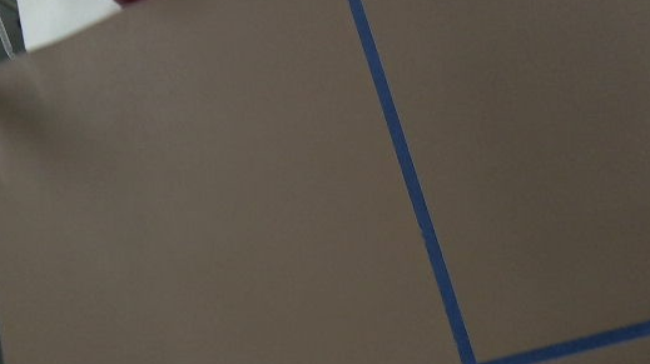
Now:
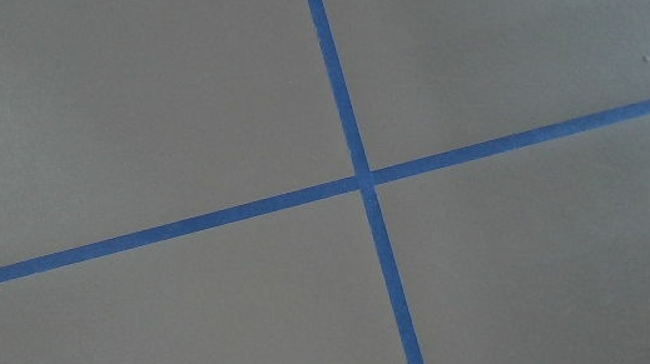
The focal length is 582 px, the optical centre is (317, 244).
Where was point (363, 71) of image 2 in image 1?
[466, 266]
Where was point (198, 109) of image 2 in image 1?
[319, 304]
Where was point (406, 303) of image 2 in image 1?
out of view
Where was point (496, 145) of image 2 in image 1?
[602, 338]
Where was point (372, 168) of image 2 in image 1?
[478, 360]
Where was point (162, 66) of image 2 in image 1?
[287, 266]
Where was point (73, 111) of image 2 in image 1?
[219, 307]
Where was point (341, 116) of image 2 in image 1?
[447, 310]
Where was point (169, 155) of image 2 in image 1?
[297, 346]
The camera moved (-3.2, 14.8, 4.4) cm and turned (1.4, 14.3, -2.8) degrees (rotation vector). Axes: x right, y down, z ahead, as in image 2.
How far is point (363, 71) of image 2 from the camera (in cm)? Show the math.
Match in image 1: (466, 266)
Lens distortion: small
Corrected for the turn = (466, 266) rotated by (-1.4, -14.3, 2.8) degrees = (316, 283)
Disparity in y = 283 − 71 = 212 px
Pixels from centre = 283 − 244 = 39 px
Depth = (focal length × move down − pixels from centre × move ahead) / disparity = (582 × 14.8 − 39 × 4.4) / 212 = (8613.6 − 171.6) / 212 = 8442 / 212 = 39.8 cm
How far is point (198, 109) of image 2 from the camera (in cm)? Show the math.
Match in image 1: (319, 304)
Lens distortion: small
Corrected for the turn = (319, 304) rotated by (-1.4, -14.3, 2.8) degrees = (167, 317)
Disparity in y = 317 − 109 = 208 px
Pixels from centre = 317 − 244 = 73 px
Depth = (focal length × move down − pixels from centre × move ahead) / disparity = (582 × 14.8 − 73 × 4.4) / 208 = (8613.6 − 321.2) / 208 = 8292.4 / 208 = 39.9 cm
